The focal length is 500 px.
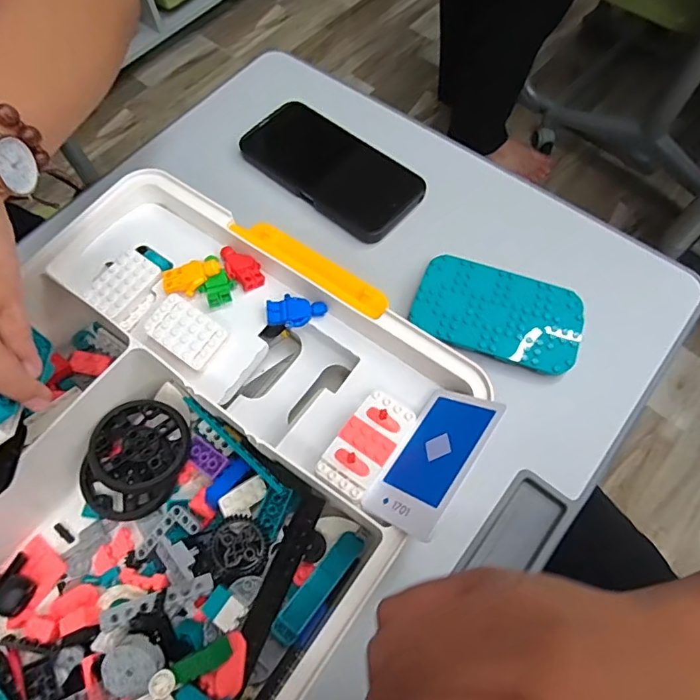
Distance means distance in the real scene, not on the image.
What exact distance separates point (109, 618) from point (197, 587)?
1.96 inches

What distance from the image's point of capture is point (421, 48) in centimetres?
141.1

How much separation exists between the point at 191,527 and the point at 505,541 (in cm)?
20.6

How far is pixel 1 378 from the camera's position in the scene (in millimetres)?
218

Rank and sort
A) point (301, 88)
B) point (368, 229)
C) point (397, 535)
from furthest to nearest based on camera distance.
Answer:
point (301, 88)
point (368, 229)
point (397, 535)

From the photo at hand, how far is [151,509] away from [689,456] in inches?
39.46

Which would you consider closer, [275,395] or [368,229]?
[275,395]

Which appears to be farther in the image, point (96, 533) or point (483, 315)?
point (483, 315)

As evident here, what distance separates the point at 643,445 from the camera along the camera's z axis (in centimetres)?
95.5

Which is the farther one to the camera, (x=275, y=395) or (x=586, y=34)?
(x=586, y=34)

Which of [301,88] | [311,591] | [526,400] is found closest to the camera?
[311,591]

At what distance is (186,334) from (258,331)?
0.046 metres

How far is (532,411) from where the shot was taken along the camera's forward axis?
366mm

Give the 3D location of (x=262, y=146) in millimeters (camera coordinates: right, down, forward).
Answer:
(-82, -190, 464)

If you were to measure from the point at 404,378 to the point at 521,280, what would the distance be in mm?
152

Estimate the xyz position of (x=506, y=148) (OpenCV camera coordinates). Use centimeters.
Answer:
(38.8, -49.8, 122.7)

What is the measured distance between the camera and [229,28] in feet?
4.848

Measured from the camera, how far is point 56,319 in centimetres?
36.5

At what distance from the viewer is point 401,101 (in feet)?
4.565

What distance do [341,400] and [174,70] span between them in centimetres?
145.9

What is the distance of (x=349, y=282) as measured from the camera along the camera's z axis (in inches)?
13.31

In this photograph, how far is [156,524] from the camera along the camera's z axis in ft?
1.034

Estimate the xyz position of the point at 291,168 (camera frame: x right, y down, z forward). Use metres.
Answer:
(-0.053, -0.166, 0.455)
